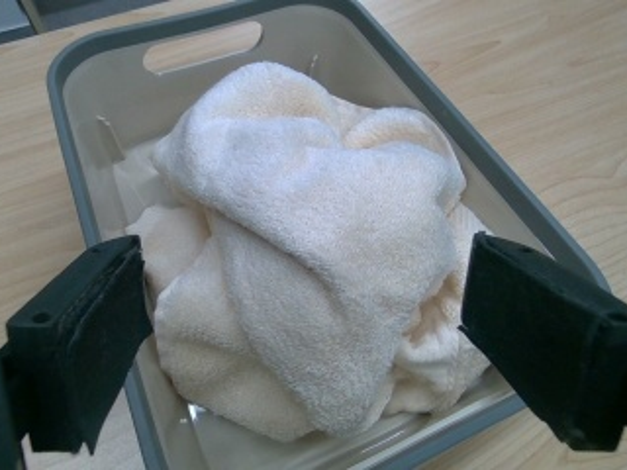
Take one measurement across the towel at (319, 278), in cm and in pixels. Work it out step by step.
True span ≈ 18.7 cm
Opposite edges: (266, 61), (358, 432)
Apparent span = √((358 − 266)² + (432 − 61)²) = 382 px
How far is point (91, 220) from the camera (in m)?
0.186
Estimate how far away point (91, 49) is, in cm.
25.1
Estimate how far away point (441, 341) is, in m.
0.193
